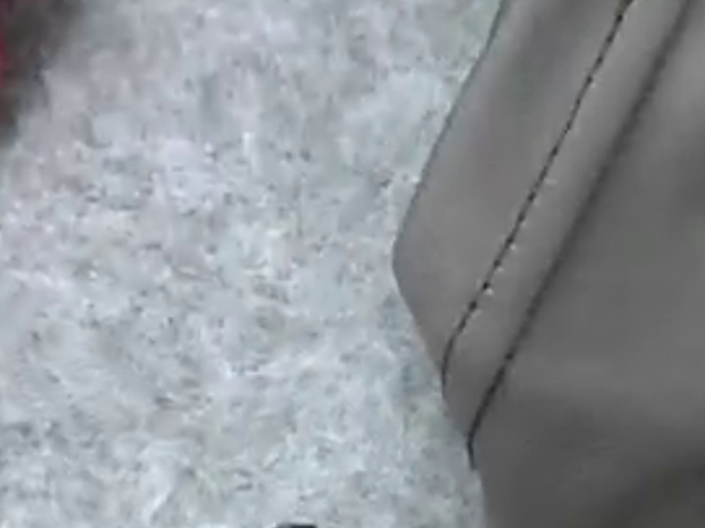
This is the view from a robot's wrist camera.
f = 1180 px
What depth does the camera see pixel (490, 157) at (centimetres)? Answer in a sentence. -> Along the camera's viewing axis, pixel (490, 157) is 13.3 centimetres out.
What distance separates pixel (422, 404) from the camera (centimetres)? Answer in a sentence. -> Pixel (422, 404) has a depth from the camera of 15.0 centimetres.
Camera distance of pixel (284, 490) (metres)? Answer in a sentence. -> The distance from the camera to pixel (284, 490) is 0.153 metres.
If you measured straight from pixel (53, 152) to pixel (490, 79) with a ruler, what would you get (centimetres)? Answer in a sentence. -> The actual distance between pixel (53, 152) and pixel (490, 79) is close to 5.3 centimetres.
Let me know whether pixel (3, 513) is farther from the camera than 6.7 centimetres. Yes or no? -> yes
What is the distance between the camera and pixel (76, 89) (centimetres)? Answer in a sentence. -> Relative to the camera, pixel (76, 89) sits at a depth of 14.2 centimetres.
